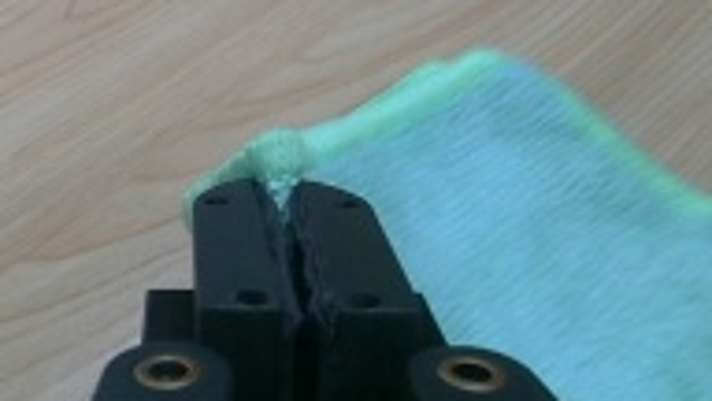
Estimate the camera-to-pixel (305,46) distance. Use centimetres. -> It's roughly 20.3 centimetres from the lens.
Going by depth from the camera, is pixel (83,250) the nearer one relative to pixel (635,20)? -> yep
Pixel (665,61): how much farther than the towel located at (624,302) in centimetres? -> Estimated 8.2 centimetres.
